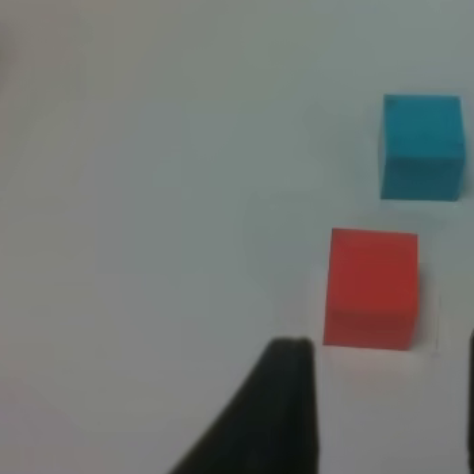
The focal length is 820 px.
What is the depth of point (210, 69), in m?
0.485
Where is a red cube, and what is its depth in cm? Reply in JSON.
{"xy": [371, 306], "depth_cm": 35.8}
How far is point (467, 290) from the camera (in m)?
0.409
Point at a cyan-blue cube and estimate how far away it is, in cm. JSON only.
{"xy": [423, 125], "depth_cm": 41.7}
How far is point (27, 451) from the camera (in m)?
0.343
